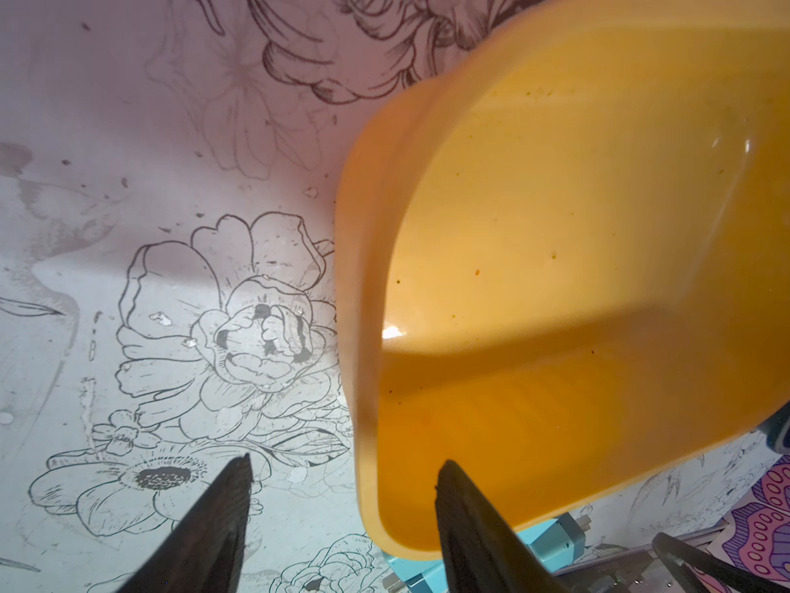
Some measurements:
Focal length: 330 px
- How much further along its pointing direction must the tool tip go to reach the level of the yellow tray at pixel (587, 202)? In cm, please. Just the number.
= 9.8
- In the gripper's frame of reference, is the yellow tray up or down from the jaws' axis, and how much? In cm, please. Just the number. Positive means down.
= -5.2
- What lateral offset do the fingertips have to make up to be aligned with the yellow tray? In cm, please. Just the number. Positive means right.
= +11.5
